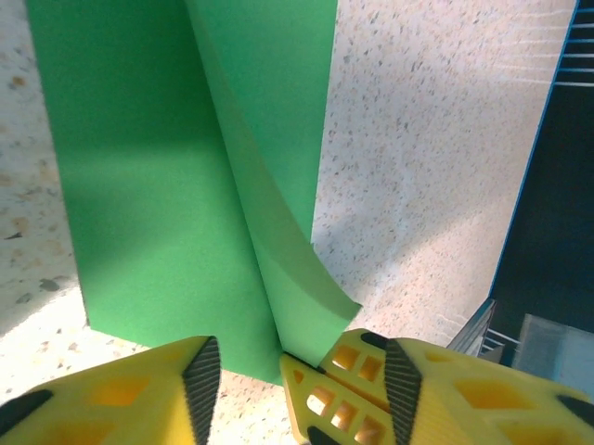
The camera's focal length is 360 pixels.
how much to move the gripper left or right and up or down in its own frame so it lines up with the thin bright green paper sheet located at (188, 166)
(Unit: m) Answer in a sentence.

The in-plane displacement from the gripper axis to the thin bright green paper sheet located at (188, 166) amounts to 0.036 m to the left and 0.036 m up.

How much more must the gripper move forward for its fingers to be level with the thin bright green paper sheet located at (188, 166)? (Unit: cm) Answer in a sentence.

Only counting the approach direction, the thin bright green paper sheet located at (188, 166) is forward of the fingertip plane by 4.2 cm.

